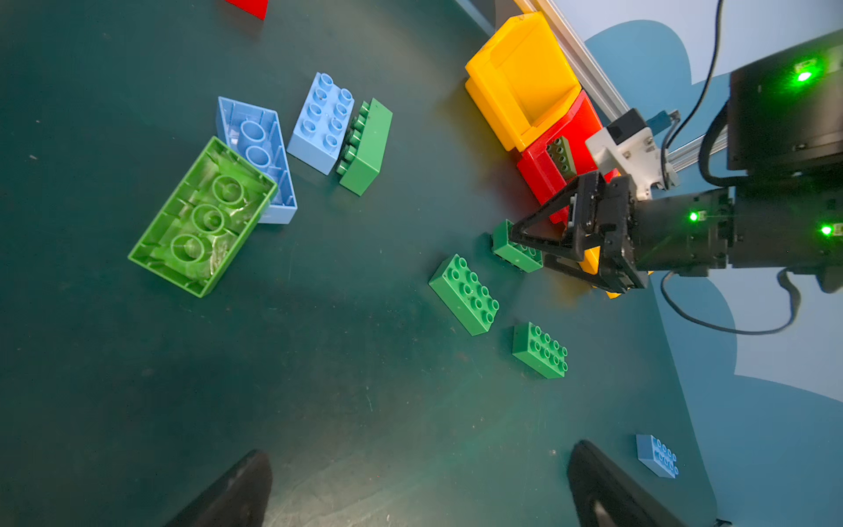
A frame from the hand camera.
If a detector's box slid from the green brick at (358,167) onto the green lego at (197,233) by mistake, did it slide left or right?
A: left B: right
A: left

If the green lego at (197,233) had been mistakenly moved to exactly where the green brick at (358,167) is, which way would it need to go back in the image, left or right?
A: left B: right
A: left

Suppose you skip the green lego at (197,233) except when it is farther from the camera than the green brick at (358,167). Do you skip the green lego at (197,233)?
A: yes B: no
A: yes

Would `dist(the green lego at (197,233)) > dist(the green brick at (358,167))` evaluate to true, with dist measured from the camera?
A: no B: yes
A: no

